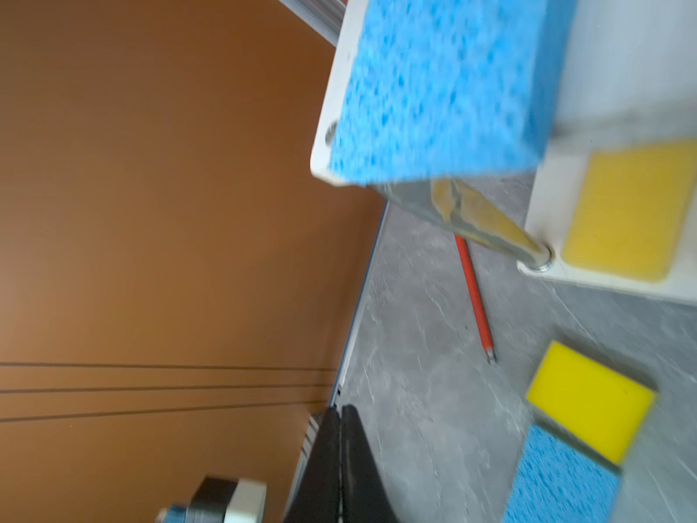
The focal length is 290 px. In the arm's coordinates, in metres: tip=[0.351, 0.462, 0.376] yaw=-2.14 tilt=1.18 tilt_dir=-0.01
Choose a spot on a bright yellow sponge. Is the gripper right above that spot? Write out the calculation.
Bright yellow sponge: pixel (600, 404)
Spot straight below the gripper: (611, 404)
Offset right in the picture ≈ -0.009 m
Offset up in the picture ≈ 0.000 m
Picture right, in the arm's axes = (cos(yaw), sin(yaw)) = (cos(-2.14), sin(-2.14)) = (-0.539, -0.842)
Picture up, in the arm's axes = (-sin(yaw), cos(yaw)) = (0.842, -0.539)
Move = offset right × picture right + offset up × picture up = -0.009 × (-0.539, -0.842) + 0.000 × (0.842, -0.539) = (0.005, 0.008) m
Goal = tip + move = (0.351, 0.462) + (0.005, 0.008) = (0.356, 0.470) m
Length of the move = √(0.005² + 0.008²) = 0.009 m
Lined up (within 0.02 m)? 0.009 < 0.02, so yes
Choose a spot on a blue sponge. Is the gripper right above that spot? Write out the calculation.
Blue sponge: pixel (449, 102)
Spot straight below the gripper: (611, 404)
Offset right in the picture ≈ 0.061 m (measured in the arm's xy plane; from this camera angle, the point appears left of the landing spot)
Offset up in the picture ≈ 0.072 m
Picture right, in the arm's axes = (cos(yaw), sin(yaw)) = (cos(-2.14), sin(-2.14)) = (-0.539, -0.842)
Picture up, in the arm's axes = (-sin(yaw), cos(yaw)) = (0.842, -0.539)
Move = offset right × picture right + offset up × picture up = 0.061 × (-0.539, -0.842) + 0.072 × (0.842, -0.539) = (0.028, -0.090) m
Goal = tip + move = (0.351, 0.462) + (0.028, -0.090) = (0.379, 0.372) m
Length of the move = √(0.028² + (-0.090)²) = 0.094 m
Lined up (within 0.02 m)? 0.094 ≥ 0.02, so no
